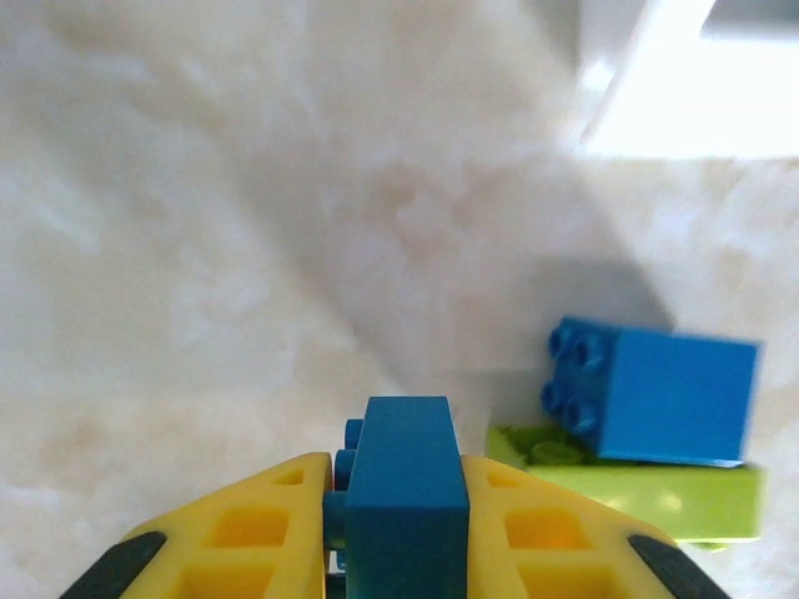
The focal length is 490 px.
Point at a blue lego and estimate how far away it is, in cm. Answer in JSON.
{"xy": [647, 396], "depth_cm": 12.0}
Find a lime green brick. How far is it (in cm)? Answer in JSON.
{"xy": [700, 504], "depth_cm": 12.3}
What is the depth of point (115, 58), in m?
0.133
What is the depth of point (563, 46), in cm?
14.2
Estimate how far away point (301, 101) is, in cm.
13.8
